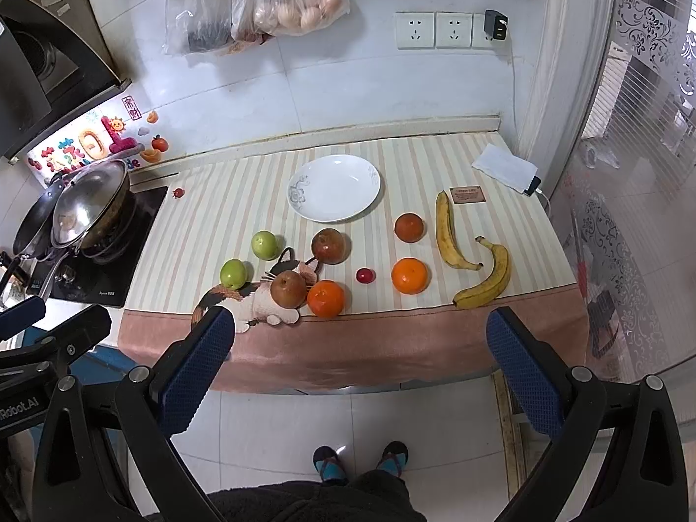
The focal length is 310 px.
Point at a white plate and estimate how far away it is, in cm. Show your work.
Location: (333, 188)
Endpoints: (287, 198), (379, 178)
Apparent size = sqrt((379 - 287)**2 + (198 - 178)**2) = 94 px
Actual size ~ 21.1 cm
Distance from the camera = focal length * actual size / apparent size = 310 * 21.1 / 94 = 69.6 cm
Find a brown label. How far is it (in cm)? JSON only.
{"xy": [461, 195], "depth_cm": 65.0}
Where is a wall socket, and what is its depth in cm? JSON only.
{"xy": [412, 26], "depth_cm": 56.7}
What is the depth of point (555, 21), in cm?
42.8
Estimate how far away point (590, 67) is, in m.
0.472
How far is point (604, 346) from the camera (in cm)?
55.0
